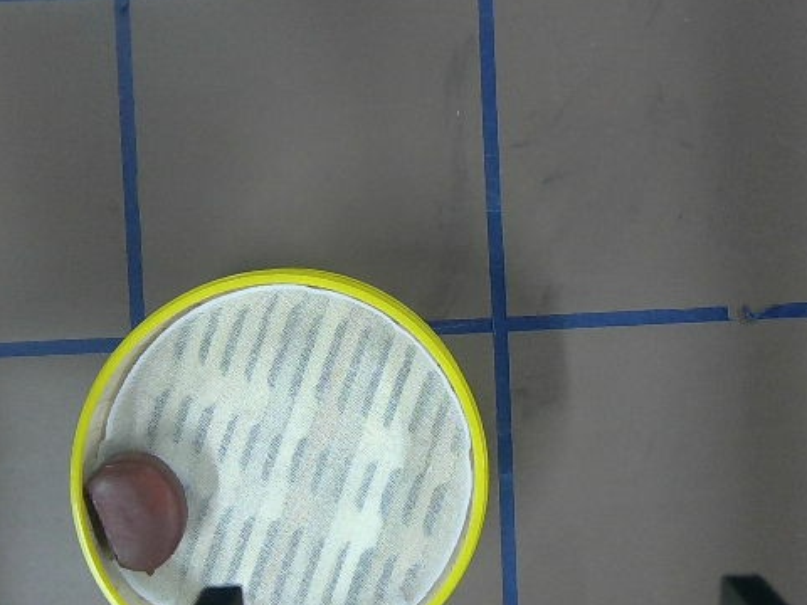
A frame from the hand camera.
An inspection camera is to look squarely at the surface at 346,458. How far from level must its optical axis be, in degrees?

about 90 degrees

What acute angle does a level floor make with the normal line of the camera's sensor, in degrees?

about 88 degrees

